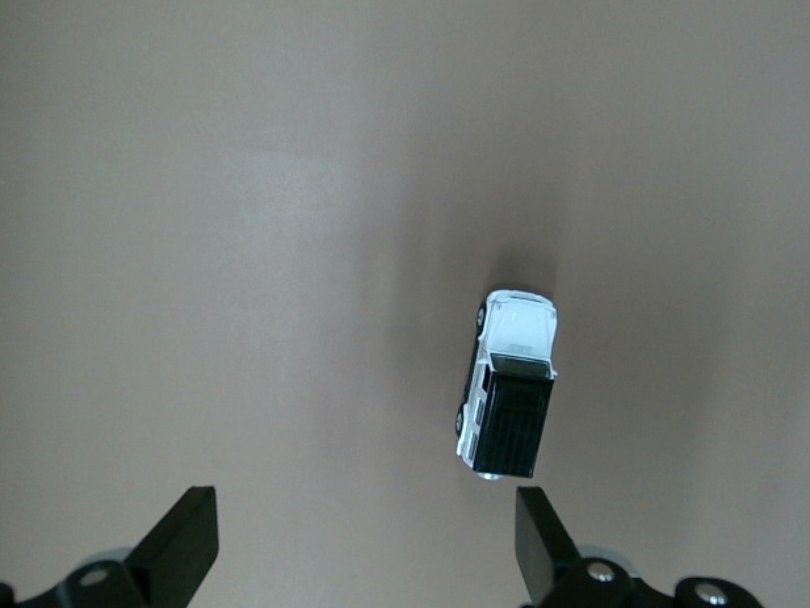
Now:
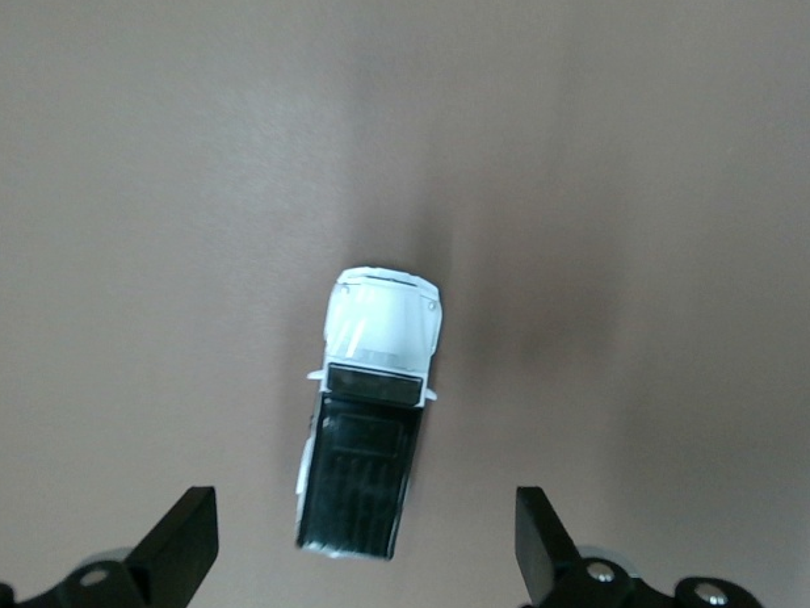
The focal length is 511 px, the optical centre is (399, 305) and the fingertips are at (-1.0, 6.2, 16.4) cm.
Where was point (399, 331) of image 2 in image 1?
[532, 332]
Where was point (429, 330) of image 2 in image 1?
[551, 330]
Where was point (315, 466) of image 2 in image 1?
[487, 418]
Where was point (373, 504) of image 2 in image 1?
[523, 442]
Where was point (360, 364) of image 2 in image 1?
[509, 353]
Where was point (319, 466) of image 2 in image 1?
[489, 418]
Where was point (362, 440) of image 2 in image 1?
[517, 401]
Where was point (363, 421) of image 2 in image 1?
[516, 389]
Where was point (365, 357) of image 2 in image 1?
[512, 349]
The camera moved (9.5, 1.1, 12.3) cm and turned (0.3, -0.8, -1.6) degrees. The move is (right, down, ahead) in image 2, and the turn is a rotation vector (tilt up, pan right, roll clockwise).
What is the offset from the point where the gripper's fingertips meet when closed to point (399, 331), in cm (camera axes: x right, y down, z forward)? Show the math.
In image 1: (532, 332)
Lens distortion: small
Without the rotation = (532, 332) rotated by (-0.3, 0.8, 1.6) degrees = (539, 339)
Shift in x = 539 - 399 = 140 px
Pixels from centre = 539 - 399 = 140 px
Depth = (focal length * move right - pixels from centre * move ahead) / shift = (511 * 9.5 - 140 * 12.3) / 140 = (4854.5 - 1722) / 140 = 3132.5 / 140 = 22.4 cm
Right of the camera = (x - centre x) * depth / focal length = (399 - 399) * 22.4 / 511 = 0.0 cm
Down from the camera = (y - centre y) * depth / focal length = (331 - 305) * 22.4 / 511 = 1.1 cm
From the fingertips = (right, down, depth) - fingertips = (0.0, 1.1, 22.4) - (-1.0, 6.2, 16.4) = (1.0, -5.1, 6.0) cm
Between the fingers? no
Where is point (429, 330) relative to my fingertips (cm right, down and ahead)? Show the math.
In image 1: (551, 330)
Lens distortion: small
Without the rotation = (551, 330) rotated by (-0.3, 0.8, 1.6) degrees = (558, 337)
Shift in x = 558 - 429 = 129 px
Pixels from centre = 558 - 399 = 159 px
Depth = (focal length * move right - pixels from centre * move ahead) / shift = (511 * 9.5 - 159 * 12.3) / 129 = (4854.5 - 1955.7) / 129 = 2898.8 / 129 = 22.5 cm
Right of the camera = (x - centre x) * depth / focal length = (429 - 399) * 22.5 / 511 = 1.3 cm
Down from the camera = (y - centre y) * depth / focal length = (330 - 305) * 22.5 / 511 = 1.1 cm
From the fingertips = (right, down, depth) - fingertips = (1.3, 1.1, 22.5) - (-1.0, 6.2, 16.4) = (2.3, -5.1, 6.1) cm
Between the fingers? no
